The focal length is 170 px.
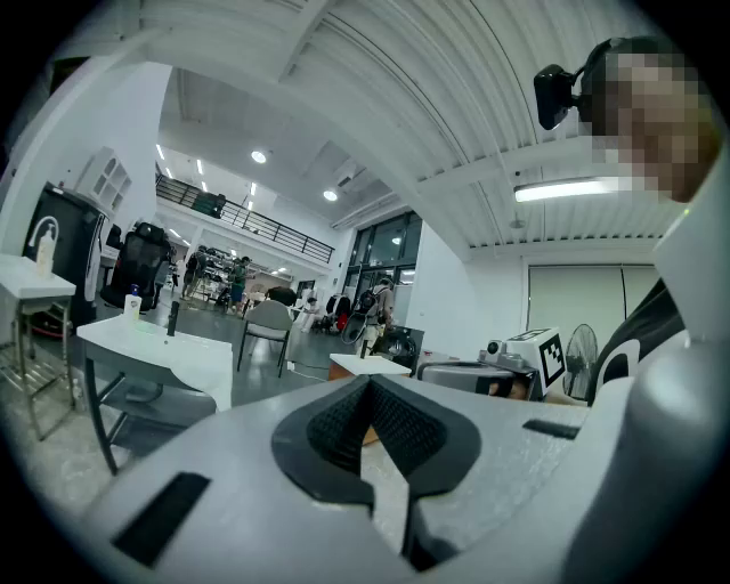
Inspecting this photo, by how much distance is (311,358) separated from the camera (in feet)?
8.657

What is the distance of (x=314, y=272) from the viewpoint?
761.7 centimetres

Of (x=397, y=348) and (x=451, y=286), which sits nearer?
(x=397, y=348)

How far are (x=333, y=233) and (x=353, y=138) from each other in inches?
274.69

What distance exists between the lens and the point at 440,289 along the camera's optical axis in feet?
11.723

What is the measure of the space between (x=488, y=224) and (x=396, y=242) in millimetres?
3442

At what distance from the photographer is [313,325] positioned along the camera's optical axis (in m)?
5.630

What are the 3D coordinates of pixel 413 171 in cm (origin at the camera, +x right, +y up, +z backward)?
(56.6, 142.9, -182.7)

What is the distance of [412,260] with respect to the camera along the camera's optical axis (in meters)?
4.699

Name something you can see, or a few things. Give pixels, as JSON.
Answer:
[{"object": "sink table", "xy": [155, 343]}]

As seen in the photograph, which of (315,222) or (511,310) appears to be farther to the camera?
(315,222)

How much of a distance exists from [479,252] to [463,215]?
1.166 m

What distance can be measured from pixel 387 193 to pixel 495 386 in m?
6.559

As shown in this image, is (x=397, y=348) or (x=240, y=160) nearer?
(x=397, y=348)

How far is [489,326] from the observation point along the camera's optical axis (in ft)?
8.668

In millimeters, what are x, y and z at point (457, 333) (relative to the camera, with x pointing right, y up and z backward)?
(1745, -861, -3033)

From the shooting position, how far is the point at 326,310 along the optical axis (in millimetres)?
6082

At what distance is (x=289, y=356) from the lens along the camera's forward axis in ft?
7.904
